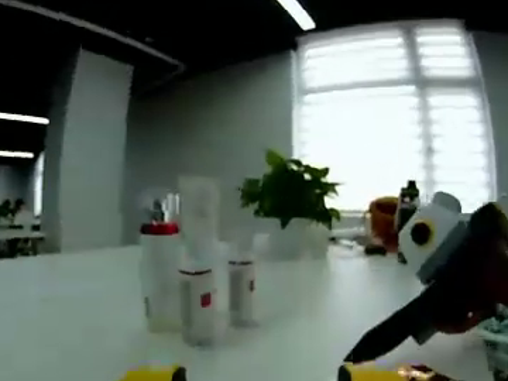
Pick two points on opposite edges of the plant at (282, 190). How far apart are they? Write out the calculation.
Actual size ≈ 30.6 cm
Endpoints: (248, 179), (327, 205)
Size in pixels = √((327 − 248)² + (205 − 179)²) = 83 px
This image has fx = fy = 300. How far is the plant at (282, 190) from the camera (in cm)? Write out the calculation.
Distance from the camera = focal length × actual size / size in pixels = 300 × 30.6 / 83 = 110.6 cm
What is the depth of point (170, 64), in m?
3.072
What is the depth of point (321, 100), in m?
2.451
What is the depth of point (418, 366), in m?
0.235
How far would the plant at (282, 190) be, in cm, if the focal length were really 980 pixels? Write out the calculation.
Distance from the camera = focal length × actual size / size in pixels = 980 × 30.6 / 83 = 361.3 cm
